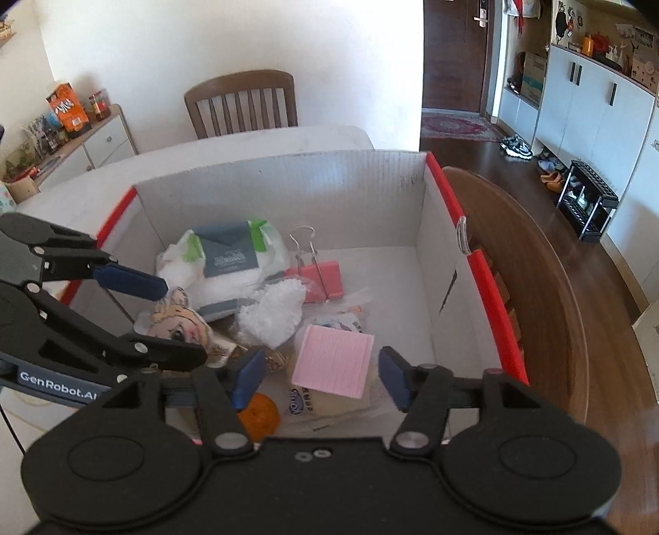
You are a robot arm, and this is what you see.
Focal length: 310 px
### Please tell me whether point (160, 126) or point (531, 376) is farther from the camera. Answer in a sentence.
Between point (160, 126) and point (531, 376), the one lying at greater depth is point (160, 126).

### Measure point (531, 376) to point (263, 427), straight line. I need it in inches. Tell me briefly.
Straight-line distance, point (531, 376) to point (263, 427): 9.0 in.

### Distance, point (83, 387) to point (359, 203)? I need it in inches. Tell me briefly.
Straight-line distance, point (83, 387) to point (359, 203): 9.8 in.

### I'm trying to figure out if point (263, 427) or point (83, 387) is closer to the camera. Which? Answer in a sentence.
Looking at point (263, 427) and point (83, 387), what sits nearer the lens is point (83, 387).

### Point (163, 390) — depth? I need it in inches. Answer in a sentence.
The z-distance from the camera to point (163, 390) is 3.0 in.

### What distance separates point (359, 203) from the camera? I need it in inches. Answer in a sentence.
The distance between the lens and point (359, 203) is 10.6 in.

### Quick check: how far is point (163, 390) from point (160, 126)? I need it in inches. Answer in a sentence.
The real-world distance between point (163, 390) and point (160, 126) is approximately 56.2 in.

